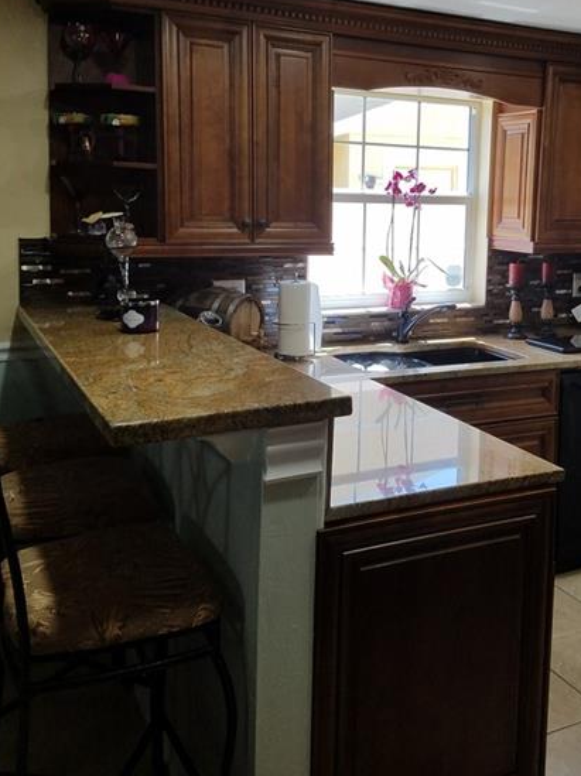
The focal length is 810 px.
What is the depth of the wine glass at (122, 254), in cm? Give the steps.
Endpoints: (116, 215), (133, 296)
Physical size ≈ 28.3 cm
Size in the image = √((133 − 116)² + (296 − 215)²) = 83 px
Distance from the camera = focal length × physical size ÷ size in the image = 810 × 28.3 ÷ 83 = 276.2 cm
